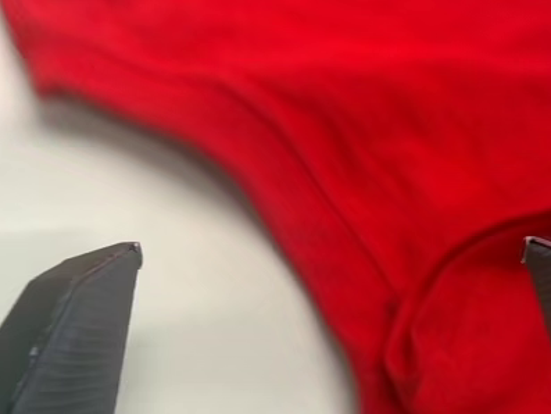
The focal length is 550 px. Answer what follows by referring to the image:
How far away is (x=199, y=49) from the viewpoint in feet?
0.52

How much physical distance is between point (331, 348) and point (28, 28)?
0.399 ft

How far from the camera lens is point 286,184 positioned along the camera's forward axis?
14.2 cm

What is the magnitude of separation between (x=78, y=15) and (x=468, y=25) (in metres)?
0.12

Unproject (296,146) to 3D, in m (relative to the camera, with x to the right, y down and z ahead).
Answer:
(0.005, -0.016, 0.145)

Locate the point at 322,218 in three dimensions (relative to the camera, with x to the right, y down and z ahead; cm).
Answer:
(1.2, 0.3, 13.8)

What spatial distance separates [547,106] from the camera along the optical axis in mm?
161

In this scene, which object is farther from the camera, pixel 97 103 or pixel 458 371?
pixel 97 103

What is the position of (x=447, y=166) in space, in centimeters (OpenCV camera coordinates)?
(4.3, -1.0, 13.6)

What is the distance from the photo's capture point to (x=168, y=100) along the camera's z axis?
146 mm

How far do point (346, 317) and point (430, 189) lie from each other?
0.121 feet

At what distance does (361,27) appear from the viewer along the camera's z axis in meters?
0.17

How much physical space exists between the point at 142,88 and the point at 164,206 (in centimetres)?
3.4

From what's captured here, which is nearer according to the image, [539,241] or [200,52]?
[539,241]

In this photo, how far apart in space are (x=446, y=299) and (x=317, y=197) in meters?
0.04

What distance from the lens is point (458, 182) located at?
0.437 feet

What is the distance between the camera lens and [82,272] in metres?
0.07

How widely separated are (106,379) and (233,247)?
0.06 m

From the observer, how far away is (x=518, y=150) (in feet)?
0.47

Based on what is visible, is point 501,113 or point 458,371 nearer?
point 458,371

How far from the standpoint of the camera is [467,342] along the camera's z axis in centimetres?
11.2
